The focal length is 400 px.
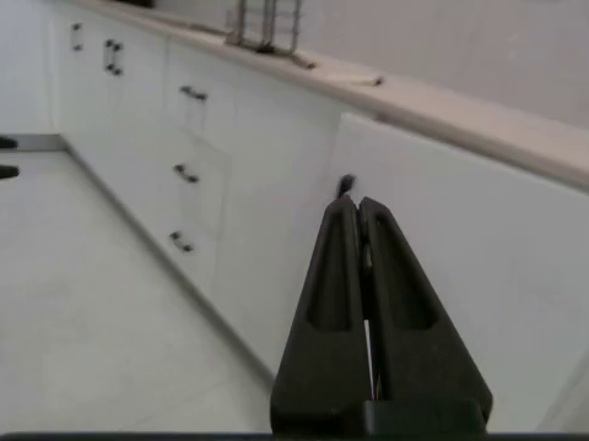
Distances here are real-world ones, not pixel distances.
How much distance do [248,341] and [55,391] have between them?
44.5 cm

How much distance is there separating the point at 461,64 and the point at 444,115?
666 mm

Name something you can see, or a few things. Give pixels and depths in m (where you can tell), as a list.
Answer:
- cabinet door (491,256): 0.513 m
- rack (268,25)

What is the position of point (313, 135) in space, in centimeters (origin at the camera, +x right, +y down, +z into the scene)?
(3.9, -16.7, 79.5)

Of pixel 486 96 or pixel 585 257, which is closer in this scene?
pixel 585 257

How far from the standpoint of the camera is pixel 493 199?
1.657ft

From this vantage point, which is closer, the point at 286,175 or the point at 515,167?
the point at 515,167

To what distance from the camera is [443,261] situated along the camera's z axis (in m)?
0.57

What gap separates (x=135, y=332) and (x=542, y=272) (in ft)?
3.38

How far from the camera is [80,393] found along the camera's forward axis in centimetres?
96.2

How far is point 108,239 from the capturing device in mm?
1566

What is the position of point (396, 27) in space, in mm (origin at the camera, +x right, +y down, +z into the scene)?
(337, -633, 1298)

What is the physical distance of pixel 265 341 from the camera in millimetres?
1034

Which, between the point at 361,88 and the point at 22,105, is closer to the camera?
the point at 361,88

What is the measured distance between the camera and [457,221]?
54.8 centimetres

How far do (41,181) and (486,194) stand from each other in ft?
6.61

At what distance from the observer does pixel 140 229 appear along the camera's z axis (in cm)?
164.9

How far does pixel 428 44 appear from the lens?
1.22 metres
